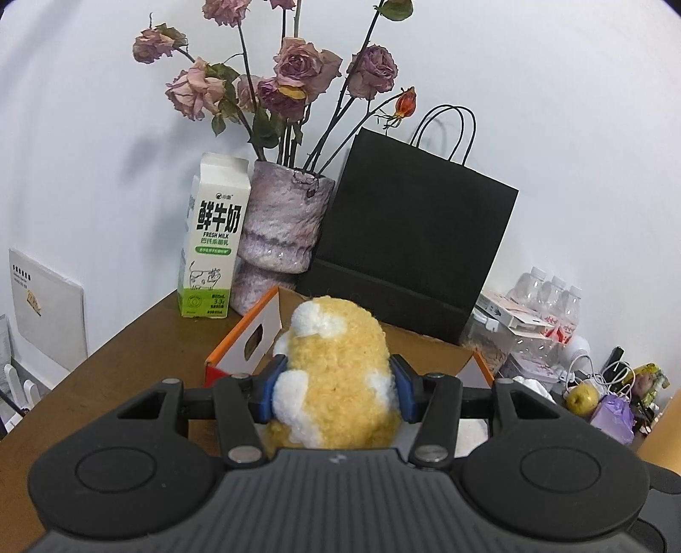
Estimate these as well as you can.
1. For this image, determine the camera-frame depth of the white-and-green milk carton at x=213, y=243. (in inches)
about 15.9 in
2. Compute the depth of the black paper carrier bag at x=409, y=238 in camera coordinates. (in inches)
about 17.4 in
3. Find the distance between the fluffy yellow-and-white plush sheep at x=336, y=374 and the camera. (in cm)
about 11.4 cm
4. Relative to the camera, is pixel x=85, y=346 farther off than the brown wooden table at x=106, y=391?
yes
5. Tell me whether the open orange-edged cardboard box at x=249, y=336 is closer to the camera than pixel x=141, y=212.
yes
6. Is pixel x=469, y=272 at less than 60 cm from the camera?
yes
